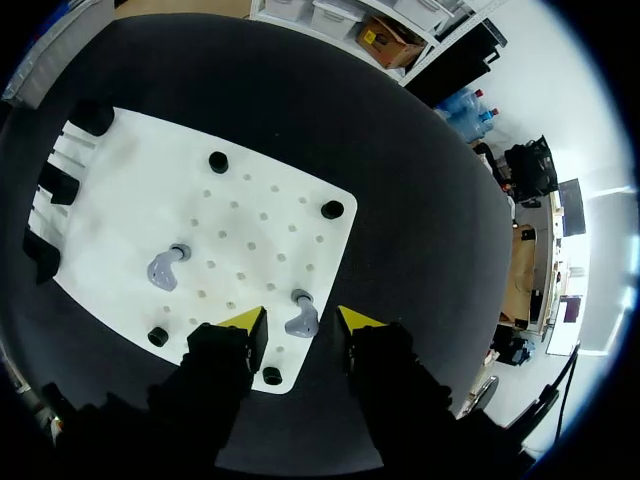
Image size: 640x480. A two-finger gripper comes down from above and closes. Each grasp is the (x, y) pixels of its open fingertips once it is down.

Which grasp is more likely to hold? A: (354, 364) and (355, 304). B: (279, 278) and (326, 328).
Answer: B

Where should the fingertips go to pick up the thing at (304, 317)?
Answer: [[247, 306], [339, 311]]

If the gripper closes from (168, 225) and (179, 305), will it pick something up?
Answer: Yes

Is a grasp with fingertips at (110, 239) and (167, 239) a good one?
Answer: No

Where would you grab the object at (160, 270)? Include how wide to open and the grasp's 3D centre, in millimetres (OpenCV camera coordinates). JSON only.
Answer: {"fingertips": [[147, 258], [203, 269]], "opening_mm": 39, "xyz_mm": [-78, 18, 105]}

